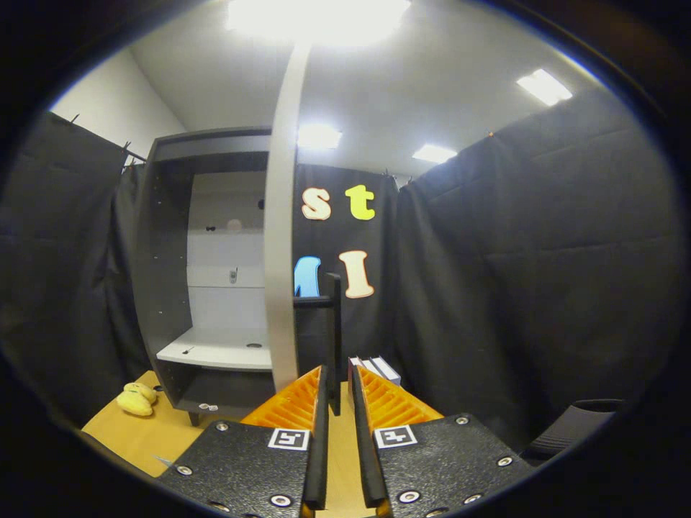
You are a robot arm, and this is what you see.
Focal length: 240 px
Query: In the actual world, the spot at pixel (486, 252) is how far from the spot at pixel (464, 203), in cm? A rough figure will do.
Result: 33 centimeters
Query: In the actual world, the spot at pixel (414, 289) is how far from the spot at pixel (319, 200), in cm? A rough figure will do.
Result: 90 centimeters
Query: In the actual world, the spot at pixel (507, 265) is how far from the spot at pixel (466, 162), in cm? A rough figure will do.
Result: 65 centimeters
